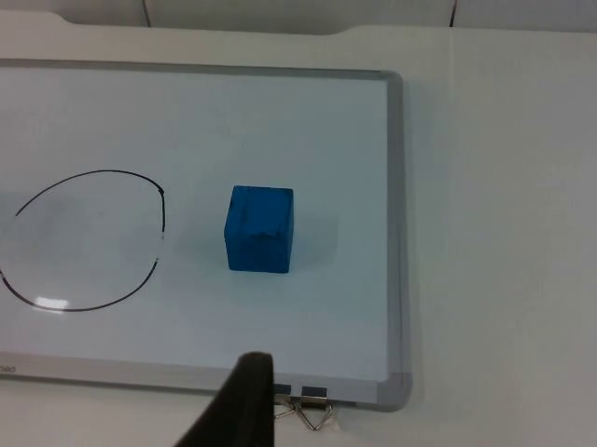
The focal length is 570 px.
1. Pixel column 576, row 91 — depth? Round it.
roughly 59 cm
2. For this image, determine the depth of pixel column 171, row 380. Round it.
roughly 40 cm
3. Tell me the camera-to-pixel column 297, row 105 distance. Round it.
roughly 59 cm
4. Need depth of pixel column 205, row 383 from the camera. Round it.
roughly 40 cm
